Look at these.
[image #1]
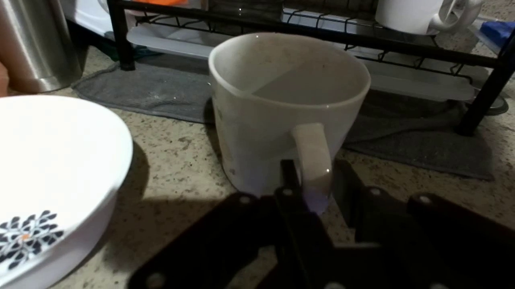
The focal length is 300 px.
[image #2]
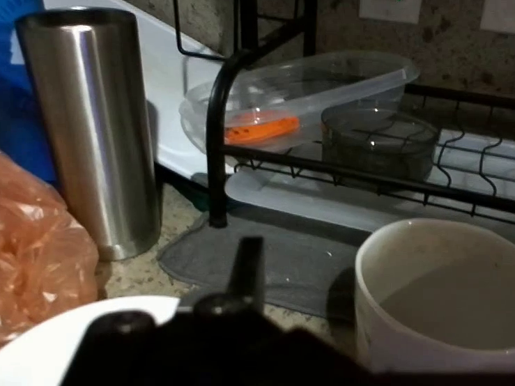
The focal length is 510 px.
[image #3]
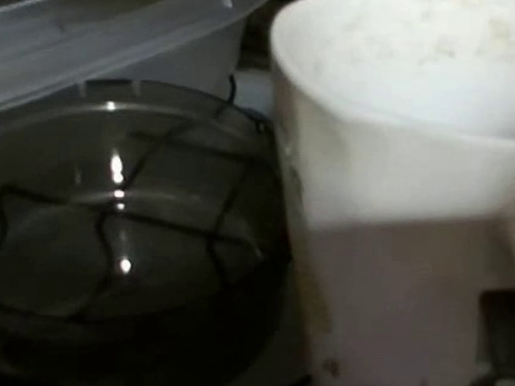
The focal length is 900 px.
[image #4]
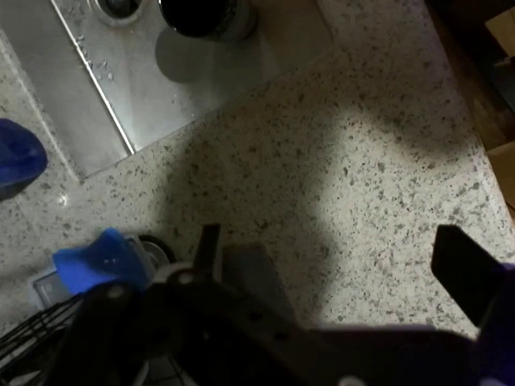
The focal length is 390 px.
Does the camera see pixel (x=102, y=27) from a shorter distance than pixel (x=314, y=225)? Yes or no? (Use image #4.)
No.
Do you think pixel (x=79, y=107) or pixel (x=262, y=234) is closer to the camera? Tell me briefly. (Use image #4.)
Pixel (x=262, y=234), I think.
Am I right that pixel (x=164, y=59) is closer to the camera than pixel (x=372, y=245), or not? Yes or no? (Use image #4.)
No.
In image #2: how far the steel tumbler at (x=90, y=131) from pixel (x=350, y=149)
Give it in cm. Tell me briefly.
19.6 centimeters
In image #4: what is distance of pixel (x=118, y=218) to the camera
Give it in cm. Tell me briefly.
Roughly 54.1 centimeters.
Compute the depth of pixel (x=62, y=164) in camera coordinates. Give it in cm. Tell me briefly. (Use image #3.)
30.7 centimeters from the camera.
